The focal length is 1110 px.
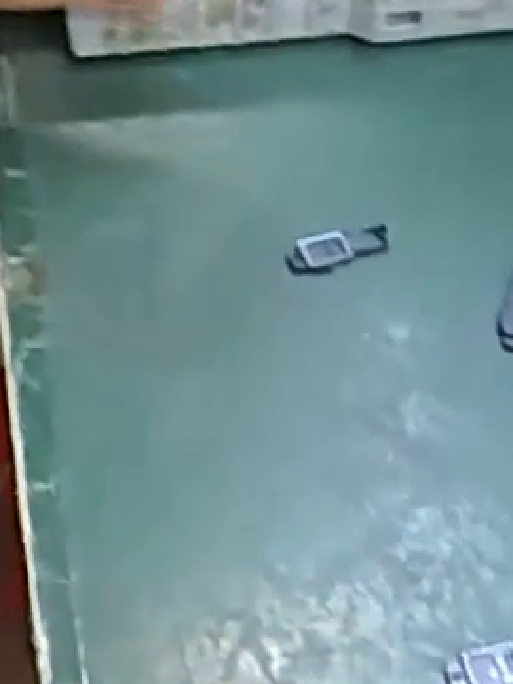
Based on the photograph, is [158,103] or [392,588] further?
[158,103]

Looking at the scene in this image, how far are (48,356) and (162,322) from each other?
43mm

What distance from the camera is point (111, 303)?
0.407 m

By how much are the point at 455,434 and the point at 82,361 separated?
5.17 inches

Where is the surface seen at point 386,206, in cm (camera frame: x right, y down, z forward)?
(5.0, -5.1, 43.1)

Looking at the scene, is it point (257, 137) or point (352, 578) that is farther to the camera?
point (257, 137)

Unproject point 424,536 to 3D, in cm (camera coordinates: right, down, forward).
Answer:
(5.4, 6.3, 35.3)

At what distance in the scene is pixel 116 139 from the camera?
1.509 feet

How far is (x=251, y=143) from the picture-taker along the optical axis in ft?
1.507

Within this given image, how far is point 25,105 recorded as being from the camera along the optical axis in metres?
0.469

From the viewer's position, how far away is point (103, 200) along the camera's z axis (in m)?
0.436

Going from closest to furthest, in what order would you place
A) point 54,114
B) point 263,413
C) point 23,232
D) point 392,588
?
point 392,588 < point 263,413 < point 23,232 < point 54,114

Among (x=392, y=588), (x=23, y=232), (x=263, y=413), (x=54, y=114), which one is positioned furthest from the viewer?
(x=54, y=114)

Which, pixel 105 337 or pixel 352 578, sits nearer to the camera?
pixel 352 578

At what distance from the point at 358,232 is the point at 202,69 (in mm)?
113

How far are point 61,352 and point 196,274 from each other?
2.30 inches

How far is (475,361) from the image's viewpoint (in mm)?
394

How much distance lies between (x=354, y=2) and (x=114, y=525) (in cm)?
25.0

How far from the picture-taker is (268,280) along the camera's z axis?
41.4 cm

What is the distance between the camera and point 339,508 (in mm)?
359

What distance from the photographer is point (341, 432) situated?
14.80 inches

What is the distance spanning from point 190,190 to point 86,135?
5.2 centimetres

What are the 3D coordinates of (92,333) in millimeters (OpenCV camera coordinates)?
(-58, -3, 400)
